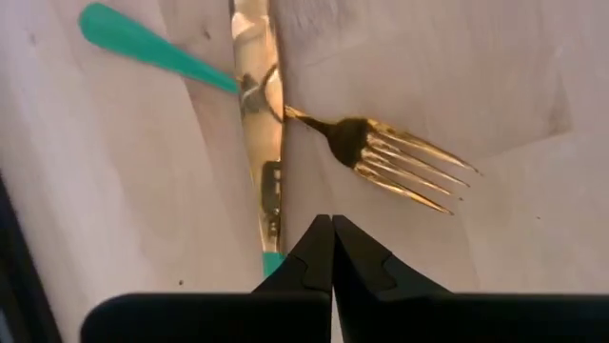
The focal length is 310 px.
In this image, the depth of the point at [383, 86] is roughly 0.12 meters.
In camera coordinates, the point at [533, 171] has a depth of 0.12 meters.
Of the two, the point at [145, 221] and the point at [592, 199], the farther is the point at [145, 221].
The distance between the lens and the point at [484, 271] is 0.12 meters.
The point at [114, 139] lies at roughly 0.14 meters from the camera.
